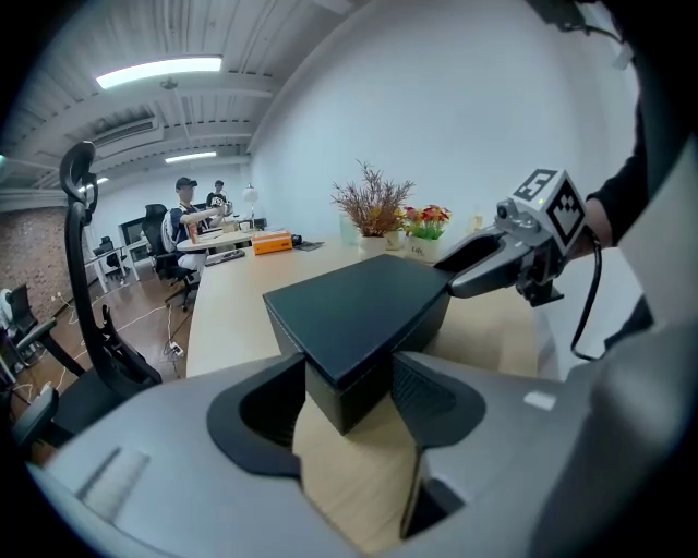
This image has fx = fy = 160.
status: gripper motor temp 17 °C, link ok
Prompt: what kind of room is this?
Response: It looks like an office or workshop space with desks and rolling chairs.

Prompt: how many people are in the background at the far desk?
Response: There are two people back there.

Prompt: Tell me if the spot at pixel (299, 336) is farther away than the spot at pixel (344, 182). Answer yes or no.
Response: No

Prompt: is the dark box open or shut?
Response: The dark box is shut.

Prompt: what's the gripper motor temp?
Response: The gripper motor is at 17 °C.

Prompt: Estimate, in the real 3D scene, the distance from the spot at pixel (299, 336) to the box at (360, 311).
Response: Roughly 45 millimeters

